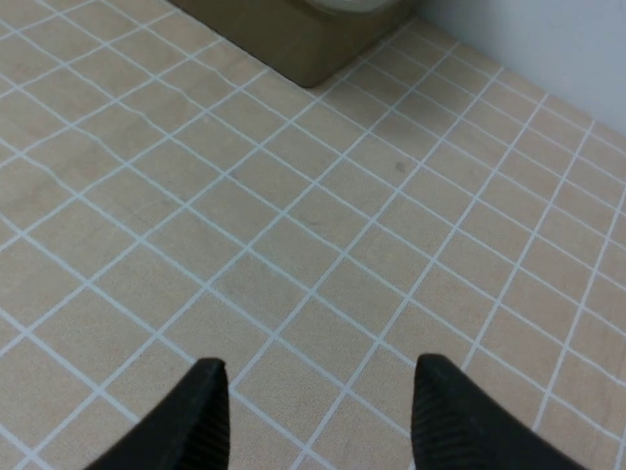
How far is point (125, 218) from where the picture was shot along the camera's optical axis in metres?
0.35

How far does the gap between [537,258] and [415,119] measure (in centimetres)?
14.7

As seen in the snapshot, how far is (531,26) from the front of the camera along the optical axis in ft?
1.76

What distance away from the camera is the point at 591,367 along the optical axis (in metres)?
0.37

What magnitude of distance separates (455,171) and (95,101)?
0.26 meters

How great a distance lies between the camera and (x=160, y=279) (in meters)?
0.33

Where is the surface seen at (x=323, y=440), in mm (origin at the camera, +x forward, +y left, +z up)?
(294, -5, -102)

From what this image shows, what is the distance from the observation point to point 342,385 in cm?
31.5

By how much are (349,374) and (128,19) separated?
328 millimetres

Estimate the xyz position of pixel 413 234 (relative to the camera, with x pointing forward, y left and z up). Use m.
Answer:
(0.398, -0.067, 0.001)

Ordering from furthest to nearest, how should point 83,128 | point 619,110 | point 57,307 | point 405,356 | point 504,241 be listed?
1. point 619,110
2. point 504,241
3. point 83,128
4. point 405,356
5. point 57,307

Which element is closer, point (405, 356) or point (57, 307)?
point (57, 307)

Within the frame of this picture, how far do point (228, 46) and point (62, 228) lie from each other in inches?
8.61

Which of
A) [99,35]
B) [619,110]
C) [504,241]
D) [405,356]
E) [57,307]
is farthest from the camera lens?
[619,110]

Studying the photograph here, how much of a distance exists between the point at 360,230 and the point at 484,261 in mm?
86

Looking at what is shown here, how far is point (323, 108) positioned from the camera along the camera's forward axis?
0.46 m

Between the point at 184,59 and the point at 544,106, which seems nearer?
the point at 184,59

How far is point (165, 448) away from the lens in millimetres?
81

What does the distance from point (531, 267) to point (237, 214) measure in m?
0.20

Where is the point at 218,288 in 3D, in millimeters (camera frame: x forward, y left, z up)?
(333, 53, -30)

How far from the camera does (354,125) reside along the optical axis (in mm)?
455

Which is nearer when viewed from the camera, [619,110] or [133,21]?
[133,21]

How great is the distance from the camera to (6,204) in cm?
33.2
